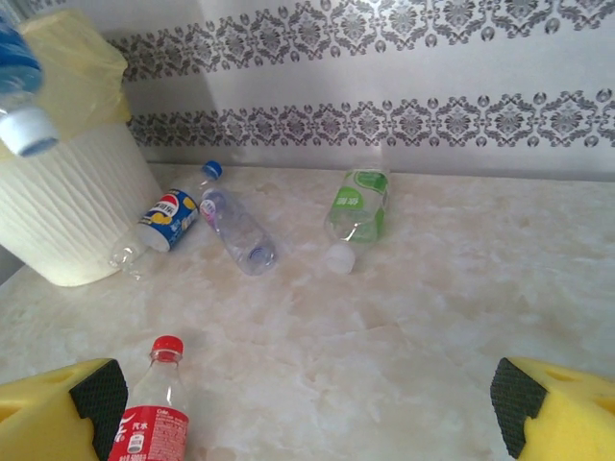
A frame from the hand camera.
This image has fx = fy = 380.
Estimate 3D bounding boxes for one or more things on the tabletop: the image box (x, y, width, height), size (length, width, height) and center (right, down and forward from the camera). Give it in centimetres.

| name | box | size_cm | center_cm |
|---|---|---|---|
| green label plastic bottle | [325, 169, 64, 105] | [14.2, 5.5, 5.8] | [6.1, -0.6, 45.4] |

